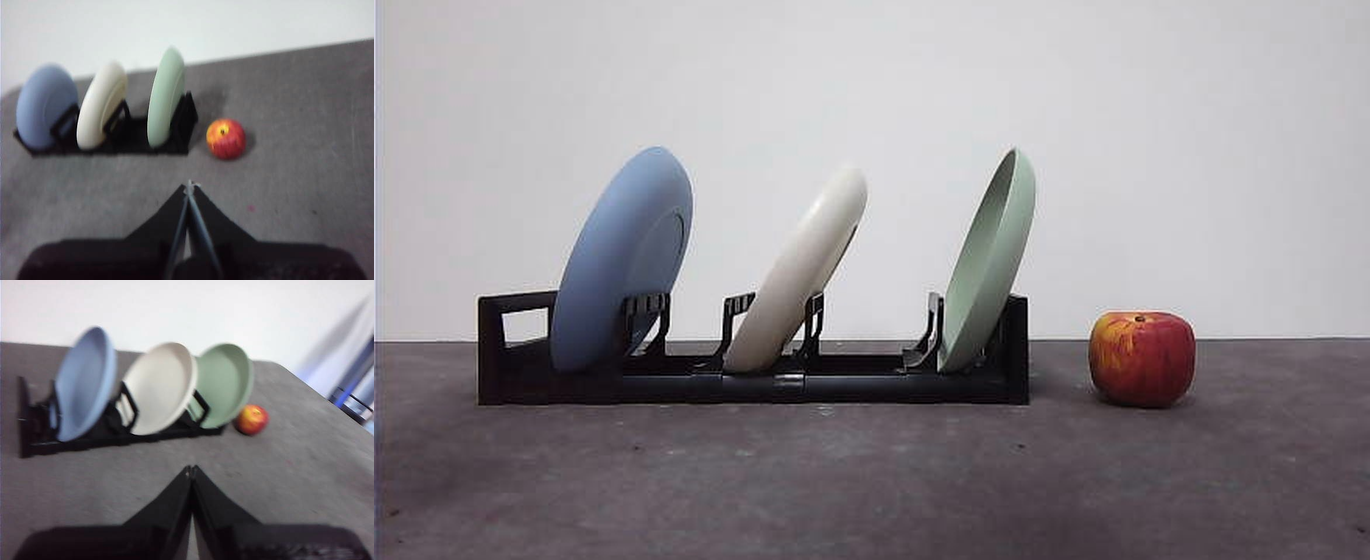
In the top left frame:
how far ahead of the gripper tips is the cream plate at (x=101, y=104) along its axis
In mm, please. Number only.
357
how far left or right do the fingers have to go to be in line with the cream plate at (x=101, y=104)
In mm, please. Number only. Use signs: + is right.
-164
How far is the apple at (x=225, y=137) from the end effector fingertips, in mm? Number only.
324
